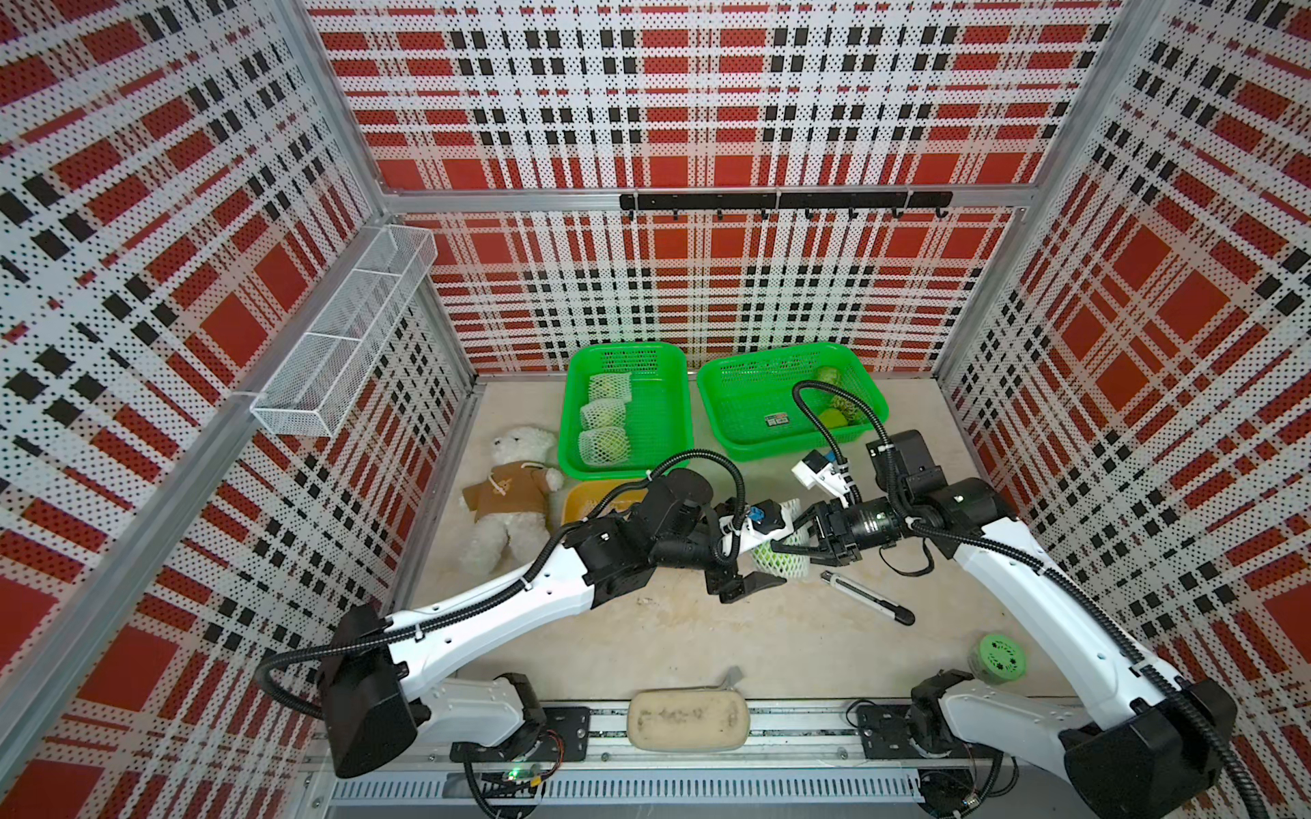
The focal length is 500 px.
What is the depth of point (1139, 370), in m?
0.730
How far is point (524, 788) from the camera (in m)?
0.712
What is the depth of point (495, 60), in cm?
76.3
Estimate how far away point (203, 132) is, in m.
0.597
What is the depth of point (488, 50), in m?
0.752
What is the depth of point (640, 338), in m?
1.221
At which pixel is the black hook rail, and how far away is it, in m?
(764, 202), 0.900 m
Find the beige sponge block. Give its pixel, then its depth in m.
(664, 719), 0.726 m
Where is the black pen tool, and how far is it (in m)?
(898, 612), 0.860 m
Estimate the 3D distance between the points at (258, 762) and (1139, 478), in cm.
128.7
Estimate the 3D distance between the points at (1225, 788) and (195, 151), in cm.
146.9
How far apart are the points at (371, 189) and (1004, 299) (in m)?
1.238
